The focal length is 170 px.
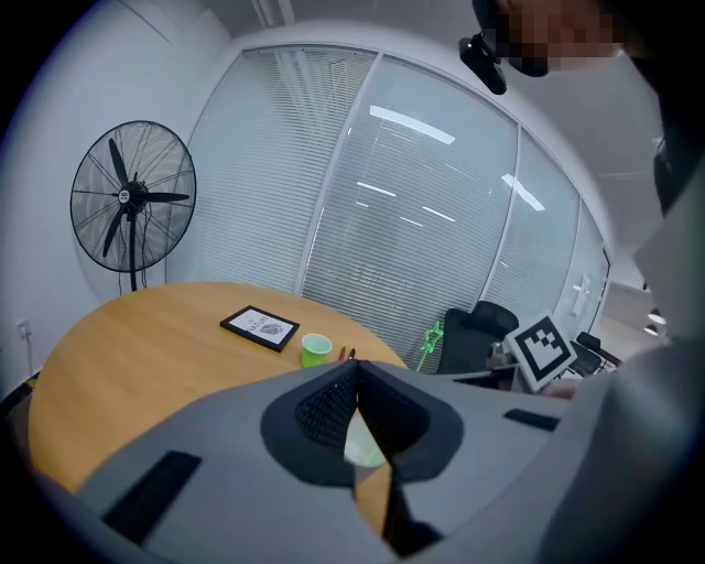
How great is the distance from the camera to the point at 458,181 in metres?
0.77

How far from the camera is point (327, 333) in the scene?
575 mm

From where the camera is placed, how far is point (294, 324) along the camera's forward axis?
1.763 ft

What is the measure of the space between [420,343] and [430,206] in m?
0.82

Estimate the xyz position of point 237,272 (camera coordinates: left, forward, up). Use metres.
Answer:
(0.693, 0.868, 0.050)

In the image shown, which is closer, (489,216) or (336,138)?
(336,138)

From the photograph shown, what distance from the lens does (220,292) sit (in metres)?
0.56

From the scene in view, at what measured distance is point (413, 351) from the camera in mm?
1008

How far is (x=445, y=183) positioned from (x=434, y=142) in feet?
0.82

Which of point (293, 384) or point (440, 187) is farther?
point (440, 187)

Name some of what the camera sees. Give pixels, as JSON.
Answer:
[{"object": "pale cup", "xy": [365, 443]}]

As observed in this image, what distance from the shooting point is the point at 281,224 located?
0.81 meters

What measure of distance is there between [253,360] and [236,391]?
0.36 m

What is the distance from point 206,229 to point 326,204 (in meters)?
0.77

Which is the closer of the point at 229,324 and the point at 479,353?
the point at 229,324

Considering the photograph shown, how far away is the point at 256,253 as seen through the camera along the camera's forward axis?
0.85 metres

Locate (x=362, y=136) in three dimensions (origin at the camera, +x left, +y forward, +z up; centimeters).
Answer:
(-4.6, 71.4, 76.9)

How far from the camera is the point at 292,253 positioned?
2.803 feet
